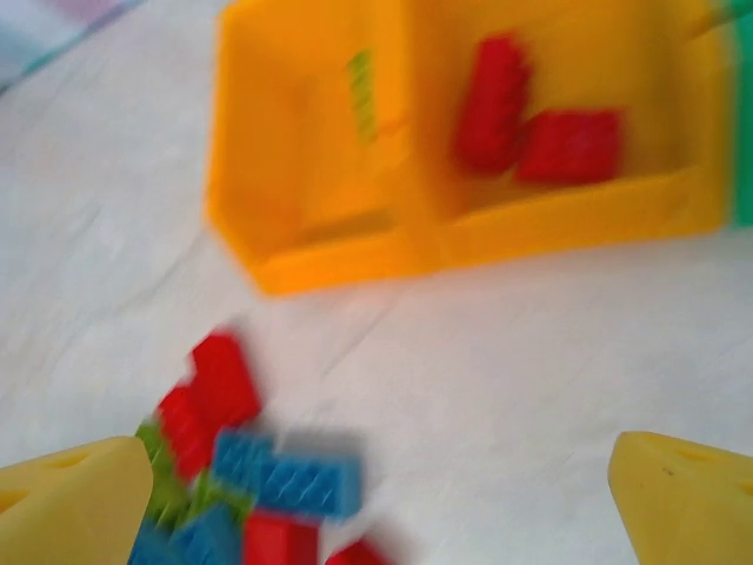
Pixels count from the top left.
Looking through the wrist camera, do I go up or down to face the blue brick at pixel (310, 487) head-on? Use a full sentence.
To be aimed dead at the blue brick at pixel (310, 487), I should move in my camera view down.
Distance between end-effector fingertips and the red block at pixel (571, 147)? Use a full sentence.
The distance from the fingertips to the red block at pixel (571, 147) is 18.4 cm.
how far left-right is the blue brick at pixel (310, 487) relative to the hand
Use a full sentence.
For the fingers to line up with the blue brick at pixel (310, 487), the hand should shift 3.7 cm left.
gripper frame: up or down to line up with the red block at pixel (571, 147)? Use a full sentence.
In the gripper's frame, pointing straight at the red block at pixel (571, 147) requires the gripper to move up.
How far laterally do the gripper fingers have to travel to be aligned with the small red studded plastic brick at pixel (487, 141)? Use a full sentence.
Centering the tool tip on the small red studded plastic brick at pixel (487, 141) calls for a sideways translation of 5.6 cm right.
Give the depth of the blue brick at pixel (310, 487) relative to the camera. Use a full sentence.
The camera depth at the blue brick at pixel (310, 487) is 26.0 cm.
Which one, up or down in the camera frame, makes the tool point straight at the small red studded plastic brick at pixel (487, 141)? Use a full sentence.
Judging by the wrist camera, the tool tip reaches alignment with the small red studded plastic brick at pixel (487, 141) by moving up.
